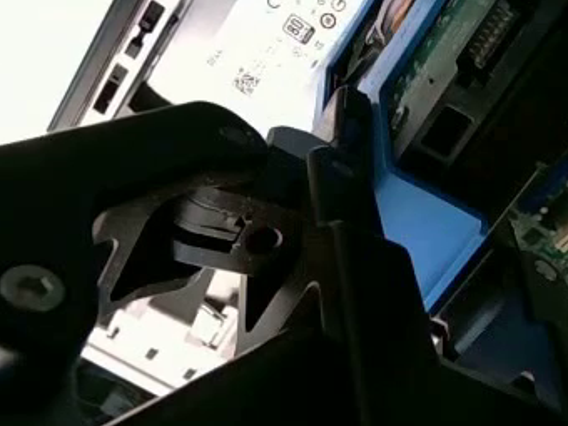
Let me check the distance from point column 24, row 301 to point column 24, row 126. In inches, please. Use a full sentence.

Taking depth into account, point column 24, row 301 and point column 24, row 126 are 19.1 in apart.

how far away is point column 24, row 301 from the camera in this shot
In inches, please. Use a full sentence.

Relative to the camera, point column 24, row 301 sits at a depth of 2.8 in.

Is it point column 74, row 102 or point column 24, row 126 that's farther from the camera? Use a full sentence.

Of point column 74, row 102 and point column 24, row 126, the one sitting further away is point column 24, row 126.

